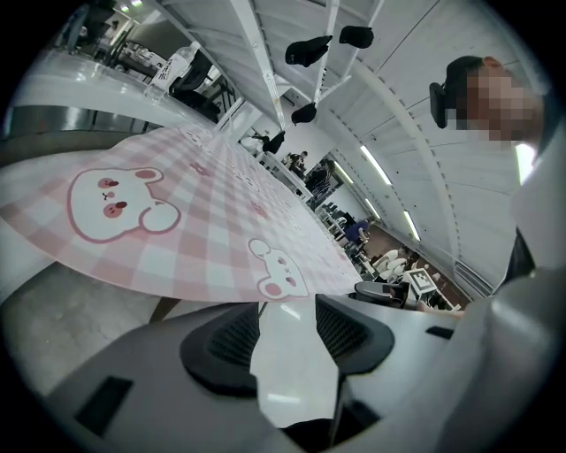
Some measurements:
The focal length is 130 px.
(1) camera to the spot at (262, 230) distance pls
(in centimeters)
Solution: It's about 18.6 centimeters away.
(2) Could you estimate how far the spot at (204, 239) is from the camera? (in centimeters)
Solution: Close to 9.7 centimeters.
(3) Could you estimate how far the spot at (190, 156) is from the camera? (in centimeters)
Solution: I'd estimate 16.8 centimeters.
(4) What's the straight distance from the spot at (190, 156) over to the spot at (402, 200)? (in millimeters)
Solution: About 4657 millimeters.
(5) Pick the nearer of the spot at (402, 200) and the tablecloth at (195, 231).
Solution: The tablecloth at (195, 231) is the nearer one.
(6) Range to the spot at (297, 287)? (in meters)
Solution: Close to 0.144 meters.
